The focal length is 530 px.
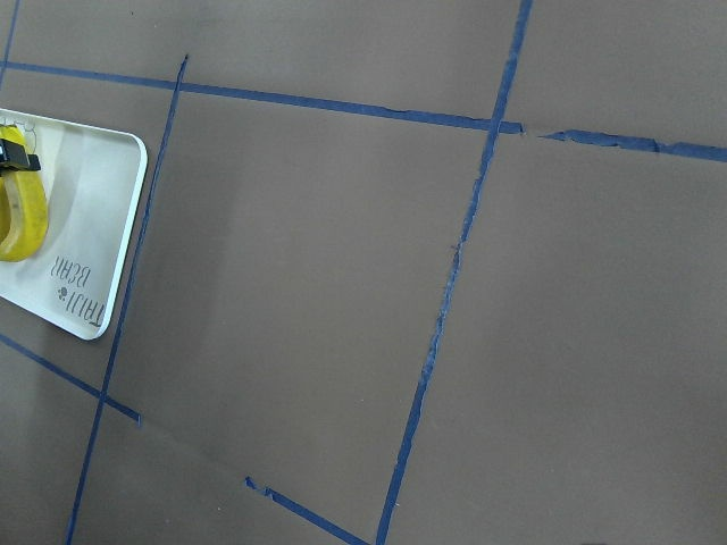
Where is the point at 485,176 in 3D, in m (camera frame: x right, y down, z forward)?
(0.104, -0.082, 0.454)

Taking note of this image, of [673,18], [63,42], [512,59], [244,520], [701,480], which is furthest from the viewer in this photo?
[63,42]

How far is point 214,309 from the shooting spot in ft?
1.93

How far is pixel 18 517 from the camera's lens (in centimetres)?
72.1

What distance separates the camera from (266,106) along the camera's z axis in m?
0.57

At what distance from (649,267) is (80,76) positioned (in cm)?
74.9

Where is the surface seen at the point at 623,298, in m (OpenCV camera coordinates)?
(0.196, 0.021, 0.399)

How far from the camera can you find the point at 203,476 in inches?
22.65

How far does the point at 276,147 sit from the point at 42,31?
0.50m

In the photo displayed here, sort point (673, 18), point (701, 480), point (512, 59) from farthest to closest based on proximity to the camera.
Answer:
point (512, 59) → point (673, 18) → point (701, 480)

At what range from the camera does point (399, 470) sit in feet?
1.54

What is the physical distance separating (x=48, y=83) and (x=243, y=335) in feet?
1.71

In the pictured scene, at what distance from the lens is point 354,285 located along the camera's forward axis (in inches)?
19.92

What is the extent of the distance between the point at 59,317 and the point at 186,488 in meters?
0.31

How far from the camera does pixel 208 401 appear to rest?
1.903ft

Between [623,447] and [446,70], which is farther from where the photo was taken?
[446,70]

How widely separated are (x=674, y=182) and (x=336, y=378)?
1.082ft

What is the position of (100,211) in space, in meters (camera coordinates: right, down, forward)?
(-0.346, -0.077, 0.687)

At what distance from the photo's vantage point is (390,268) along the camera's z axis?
49.0 centimetres

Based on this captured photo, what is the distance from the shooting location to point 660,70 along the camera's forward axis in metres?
0.40

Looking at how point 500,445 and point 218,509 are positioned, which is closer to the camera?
point 500,445

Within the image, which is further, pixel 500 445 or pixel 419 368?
pixel 419 368

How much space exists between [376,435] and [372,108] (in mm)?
311
